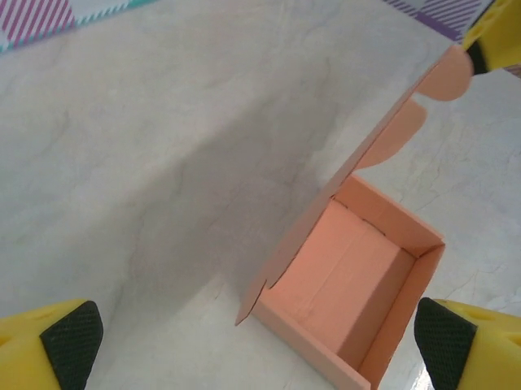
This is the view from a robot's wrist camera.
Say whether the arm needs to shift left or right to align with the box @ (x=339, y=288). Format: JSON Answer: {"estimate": "right"}
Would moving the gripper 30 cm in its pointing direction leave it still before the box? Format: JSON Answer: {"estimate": false}
